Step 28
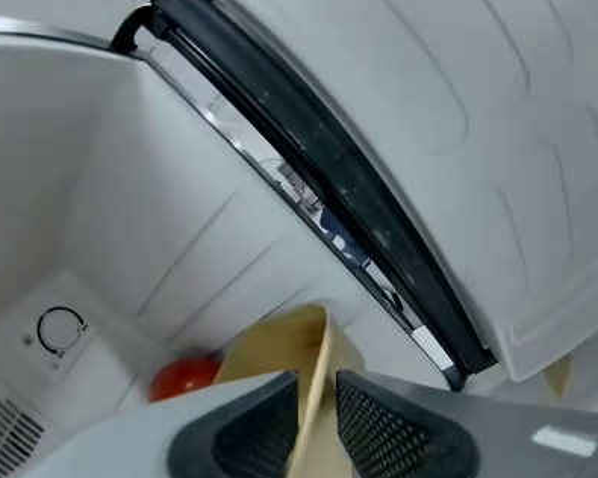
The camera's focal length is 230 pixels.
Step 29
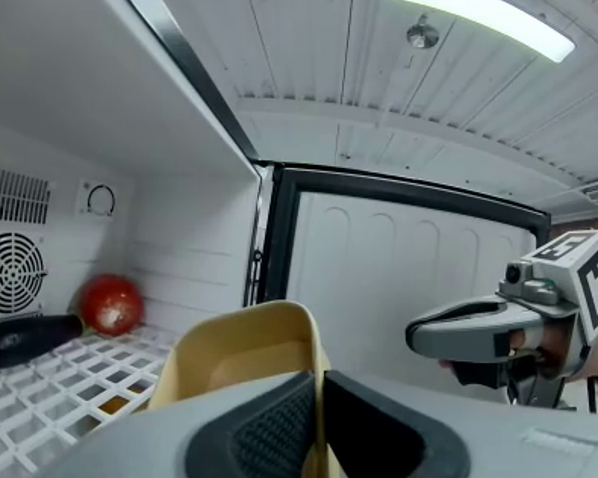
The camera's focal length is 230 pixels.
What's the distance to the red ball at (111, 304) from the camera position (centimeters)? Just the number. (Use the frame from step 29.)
23.7
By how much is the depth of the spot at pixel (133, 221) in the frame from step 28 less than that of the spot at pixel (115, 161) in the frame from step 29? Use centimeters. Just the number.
9.3
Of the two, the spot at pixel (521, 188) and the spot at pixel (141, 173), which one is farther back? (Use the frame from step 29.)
spot at pixel (521, 188)
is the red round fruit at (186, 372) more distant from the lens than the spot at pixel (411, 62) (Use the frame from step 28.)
yes
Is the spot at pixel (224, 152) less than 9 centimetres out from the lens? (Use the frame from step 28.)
no
